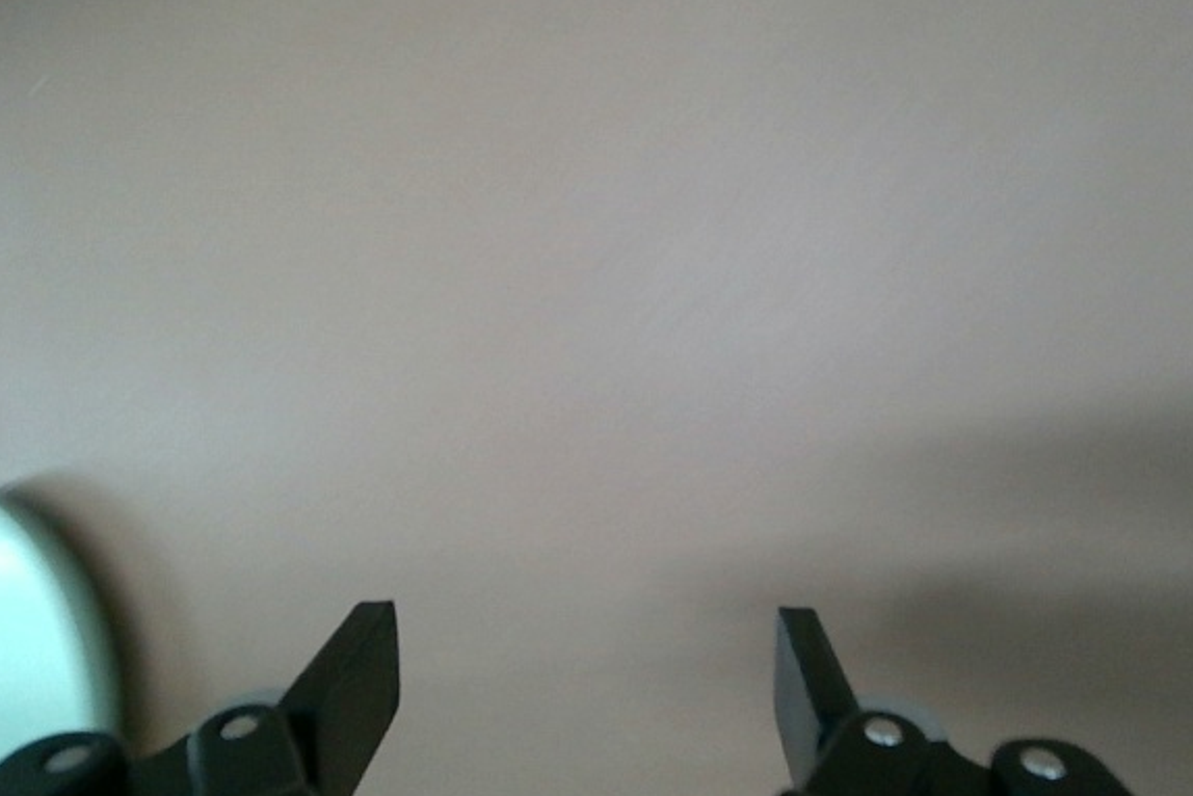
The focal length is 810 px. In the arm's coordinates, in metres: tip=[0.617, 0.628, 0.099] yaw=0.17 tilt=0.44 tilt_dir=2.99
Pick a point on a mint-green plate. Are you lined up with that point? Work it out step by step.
Mint-green plate: at (46, 672)
Where the gripper would land: (742, 532)
Offset right in the image ≈ -0.332 m
Offset up in the image ≈ -0.087 m
Image right, in the arm's axes = (cos(yaw), sin(yaw)) = (cos(0.17), sin(0.17)) = (0.986, 0.169)
Image up, in the arm's axes = (-sin(yaw), cos(yaw)) = (-0.169, 0.986)
Move = offset right × image right + offset up × image up = -0.332 × (0.986, 0.169) + (-0.087) × (-0.169, 0.986) = (-0.313, -0.142) m
Target = tip + move = (0.617, 0.628) + (-0.313, -0.142) = (0.304, 0.486) m
Distance to move = √((-0.313)² + (-0.142)²) = 0.344 m
Lined up (within 0.02 m)? 0.344 ≥ 0.02, so no
